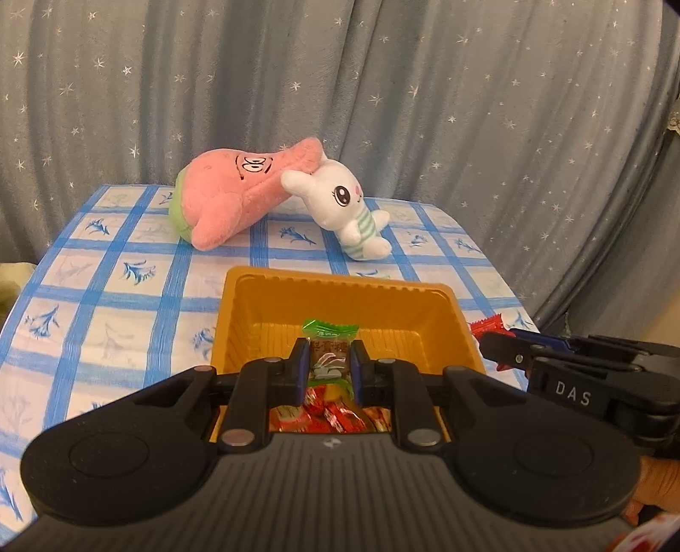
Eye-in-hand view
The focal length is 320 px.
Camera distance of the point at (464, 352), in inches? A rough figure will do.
13 inches from the camera.
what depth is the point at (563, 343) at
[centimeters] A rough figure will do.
The point at (563, 343) sits about 17 centimeters away.
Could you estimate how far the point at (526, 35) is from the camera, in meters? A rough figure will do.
I'd estimate 0.49 meters.
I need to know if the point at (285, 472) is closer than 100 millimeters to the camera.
yes
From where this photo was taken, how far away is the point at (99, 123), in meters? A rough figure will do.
0.46 meters or so.
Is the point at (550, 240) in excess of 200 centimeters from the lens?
no
